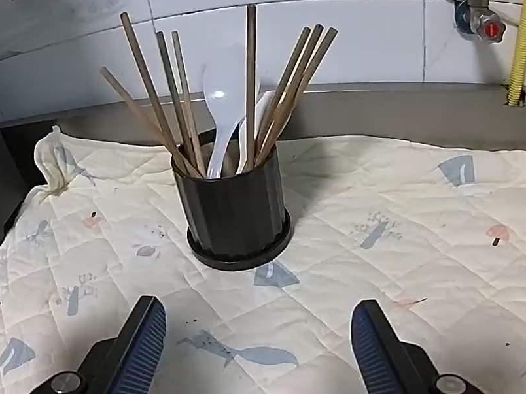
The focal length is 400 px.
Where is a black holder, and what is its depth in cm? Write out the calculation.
Location: (241, 225)
Edges: (187, 221), (283, 200)
Apparent size = sqrt((283 - 187)^2 + (221 - 200)^2) = 98 px
Real size ≈ 9.7 cm
Distance = focal length * real size / apparent size = 400 * 9.7 / 98 = 39.6 cm
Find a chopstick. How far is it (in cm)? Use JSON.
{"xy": [164, 140], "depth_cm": 37.9}
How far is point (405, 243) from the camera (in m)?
0.395
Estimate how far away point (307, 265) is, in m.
0.396
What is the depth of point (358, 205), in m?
0.455
